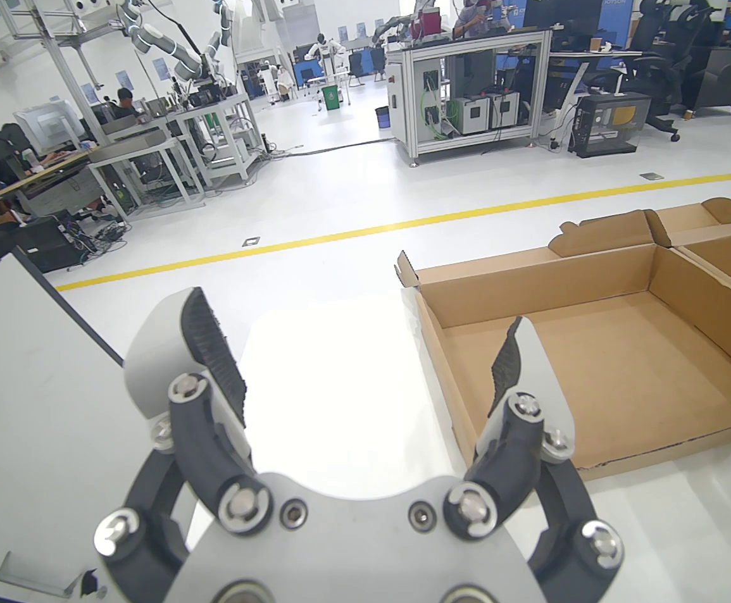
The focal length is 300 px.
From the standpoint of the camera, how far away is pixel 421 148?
110.57 inches

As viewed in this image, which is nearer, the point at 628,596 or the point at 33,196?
the point at 628,596

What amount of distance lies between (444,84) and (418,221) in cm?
172.2

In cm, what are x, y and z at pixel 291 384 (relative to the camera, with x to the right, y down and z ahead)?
(-9.2, 10.3, 37.3)

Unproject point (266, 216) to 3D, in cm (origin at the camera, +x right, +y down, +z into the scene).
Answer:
(-85.8, -73.8, 258.9)

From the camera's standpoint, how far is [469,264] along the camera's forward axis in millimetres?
635

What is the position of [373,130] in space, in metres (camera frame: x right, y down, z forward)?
(0.113, -2.329, 4.101)

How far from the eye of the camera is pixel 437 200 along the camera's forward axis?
2.28 m

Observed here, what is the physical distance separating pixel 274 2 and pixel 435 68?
194.15 inches

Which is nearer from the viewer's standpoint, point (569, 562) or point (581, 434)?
point (569, 562)

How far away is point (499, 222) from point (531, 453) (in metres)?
2.09

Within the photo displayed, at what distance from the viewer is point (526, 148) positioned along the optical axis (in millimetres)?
2755

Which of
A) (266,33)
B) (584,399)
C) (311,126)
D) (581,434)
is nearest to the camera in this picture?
(581,434)

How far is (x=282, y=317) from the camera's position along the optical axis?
1.554 ft

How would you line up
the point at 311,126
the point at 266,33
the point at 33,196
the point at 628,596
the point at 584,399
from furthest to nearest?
the point at 266,33
the point at 311,126
the point at 33,196
the point at 584,399
the point at 628,596

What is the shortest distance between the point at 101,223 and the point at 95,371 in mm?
3764

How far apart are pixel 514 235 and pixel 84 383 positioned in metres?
1.96

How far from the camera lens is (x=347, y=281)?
1732mm

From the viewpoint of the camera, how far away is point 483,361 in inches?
13.92

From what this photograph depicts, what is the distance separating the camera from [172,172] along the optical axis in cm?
301.0

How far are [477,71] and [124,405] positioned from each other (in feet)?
11.89

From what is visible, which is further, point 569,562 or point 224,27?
point 224,27

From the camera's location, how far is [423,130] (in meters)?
2.78
